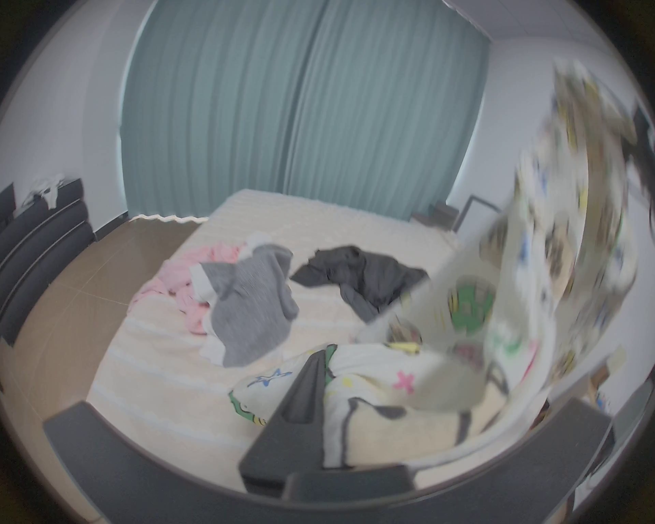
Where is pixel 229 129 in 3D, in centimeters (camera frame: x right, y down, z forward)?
(-75.2, -102.0, 105.8)

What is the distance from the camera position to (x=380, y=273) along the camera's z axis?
0.456m

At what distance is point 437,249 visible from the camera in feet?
3.341

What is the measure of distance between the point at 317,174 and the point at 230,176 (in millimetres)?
740

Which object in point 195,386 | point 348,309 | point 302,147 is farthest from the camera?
point 302,147

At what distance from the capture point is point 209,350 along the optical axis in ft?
0.803

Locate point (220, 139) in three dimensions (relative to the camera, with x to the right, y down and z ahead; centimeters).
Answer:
(-83.3, -96.2, 108.8)

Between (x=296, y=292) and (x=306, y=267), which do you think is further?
(x=306, y=267)

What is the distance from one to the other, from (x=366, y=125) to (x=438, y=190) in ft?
3.527

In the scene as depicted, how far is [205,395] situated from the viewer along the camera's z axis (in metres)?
0.193

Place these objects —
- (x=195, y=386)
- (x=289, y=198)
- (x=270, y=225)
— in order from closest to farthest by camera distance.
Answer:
(x=195, y=386), (x=270, y=225), (x=289, y=198)

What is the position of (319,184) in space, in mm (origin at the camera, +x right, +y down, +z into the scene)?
(-60, -668, 1448)

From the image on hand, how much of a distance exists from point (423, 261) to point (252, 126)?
1.491 meters

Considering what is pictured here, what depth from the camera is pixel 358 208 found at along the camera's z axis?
1.639m

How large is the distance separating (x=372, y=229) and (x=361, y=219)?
135 millimetres

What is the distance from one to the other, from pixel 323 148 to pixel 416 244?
102.3 cm

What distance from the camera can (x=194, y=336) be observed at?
26.3cm

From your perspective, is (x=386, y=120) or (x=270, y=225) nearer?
(x=270, y=225)

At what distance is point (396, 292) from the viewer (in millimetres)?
430

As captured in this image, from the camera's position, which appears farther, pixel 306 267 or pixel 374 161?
pixel 374 161

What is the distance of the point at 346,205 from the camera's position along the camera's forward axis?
160.6cm

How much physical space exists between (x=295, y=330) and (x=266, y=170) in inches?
53.61

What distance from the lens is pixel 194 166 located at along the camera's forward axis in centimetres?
115.7
